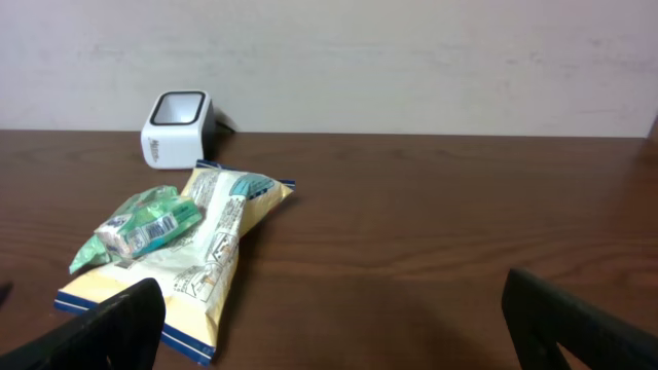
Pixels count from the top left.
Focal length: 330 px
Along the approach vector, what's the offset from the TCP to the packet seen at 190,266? ~14.5 centimeters.
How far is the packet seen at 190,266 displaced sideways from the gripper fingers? Left: 11.1 centimeters.
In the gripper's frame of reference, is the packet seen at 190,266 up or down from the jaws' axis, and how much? Down: 10.2 centimeters.
